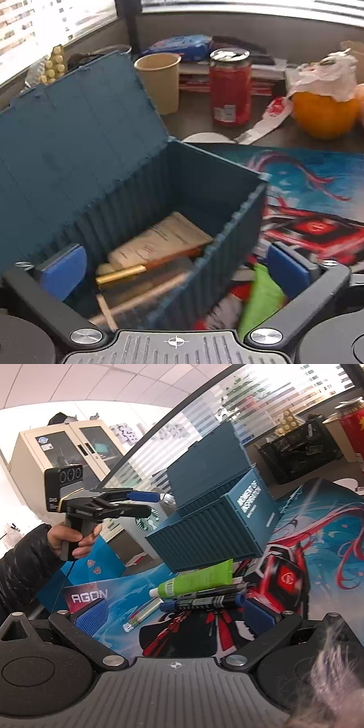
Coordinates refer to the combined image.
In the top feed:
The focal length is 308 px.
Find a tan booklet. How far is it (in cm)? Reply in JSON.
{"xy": [164, 237], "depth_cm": 29.8}
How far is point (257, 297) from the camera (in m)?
0.249
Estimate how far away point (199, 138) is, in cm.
47.2
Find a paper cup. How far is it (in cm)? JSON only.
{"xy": [158, 81], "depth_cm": 49.2}
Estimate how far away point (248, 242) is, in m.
0.282
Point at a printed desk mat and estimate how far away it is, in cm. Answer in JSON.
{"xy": [334, 192], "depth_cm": 35.8}
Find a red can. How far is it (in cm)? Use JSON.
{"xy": [230, 88], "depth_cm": 43.7}
